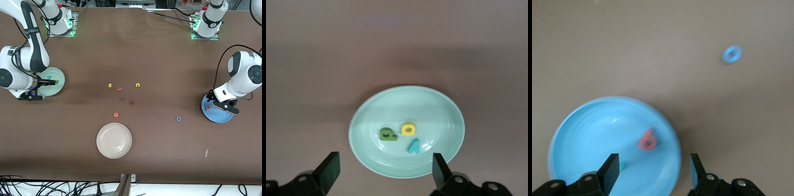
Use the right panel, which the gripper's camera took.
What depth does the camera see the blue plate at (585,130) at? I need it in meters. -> 0.256 m
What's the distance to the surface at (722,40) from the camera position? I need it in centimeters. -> 25.8 cm
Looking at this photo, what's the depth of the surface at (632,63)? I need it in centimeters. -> 25.7 cm
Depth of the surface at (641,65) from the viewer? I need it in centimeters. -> 25.8 cm
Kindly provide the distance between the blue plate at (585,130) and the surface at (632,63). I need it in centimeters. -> 13.4 cm
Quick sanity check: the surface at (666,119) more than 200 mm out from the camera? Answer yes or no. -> Yes
